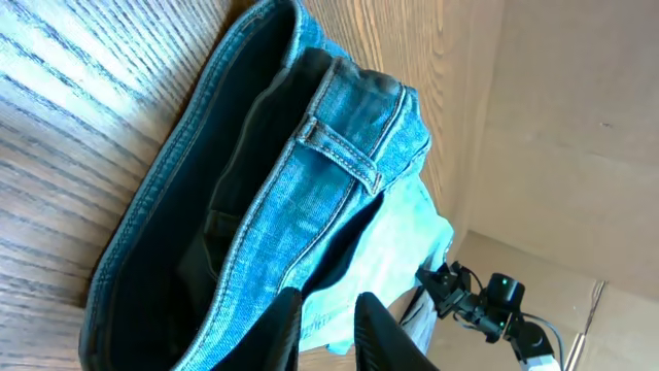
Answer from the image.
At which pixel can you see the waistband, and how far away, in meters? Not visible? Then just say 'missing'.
x=340, y=155, 0.145 meters
